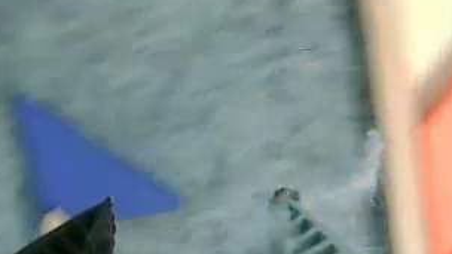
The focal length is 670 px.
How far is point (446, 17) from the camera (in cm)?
20.6
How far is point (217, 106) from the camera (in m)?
0.219
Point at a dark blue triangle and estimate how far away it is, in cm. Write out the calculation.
Position in the image: (78, 162)
Endpoints: (57, 208), (101, 144)
Apparent span = sqrt((101 - 57)**2 + (208 - 144)**2) = 78 px
Actual span ~ 2.7 cm
Depth = focal length * actual span / apparent span = 670 * 2.7 / 78 = 23.2 cm
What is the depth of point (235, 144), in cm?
22.2
